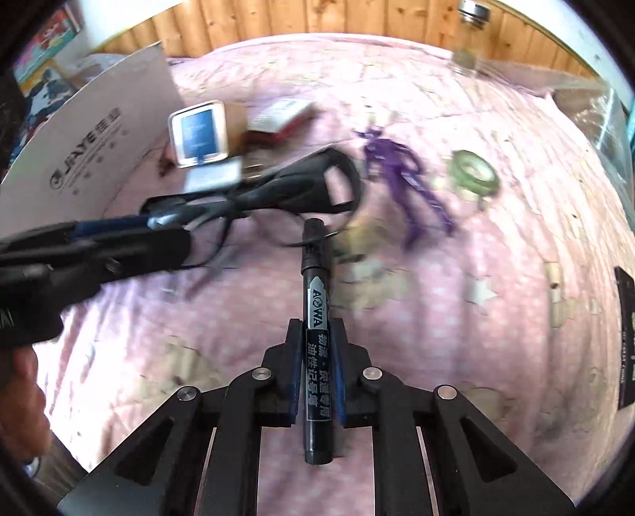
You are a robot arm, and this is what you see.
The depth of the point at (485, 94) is 27.6 centimeters.
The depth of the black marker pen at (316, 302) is 11.9 centimeters.
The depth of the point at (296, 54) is 34.7 centimeters.
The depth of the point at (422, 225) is 15.5 centimeters.
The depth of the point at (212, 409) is 6.4 centimeters.
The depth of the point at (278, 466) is 9.5 centimeters.
